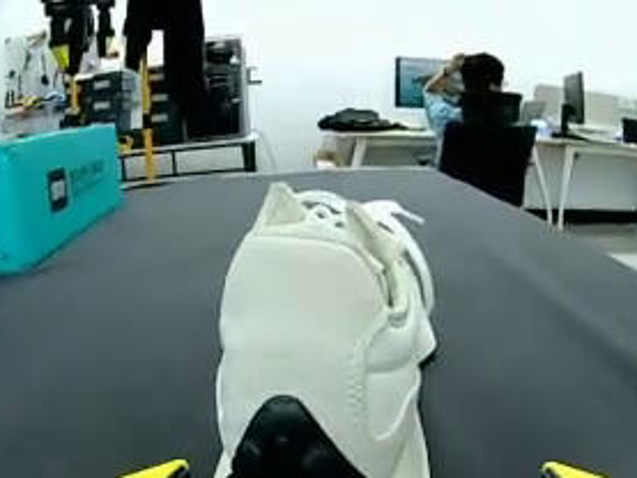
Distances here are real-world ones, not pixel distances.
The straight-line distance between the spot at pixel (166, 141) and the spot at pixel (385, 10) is 5.7 feet.
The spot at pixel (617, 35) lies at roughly 10.6 feet from the camera.
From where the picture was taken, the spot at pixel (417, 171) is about 3.7 feet away.
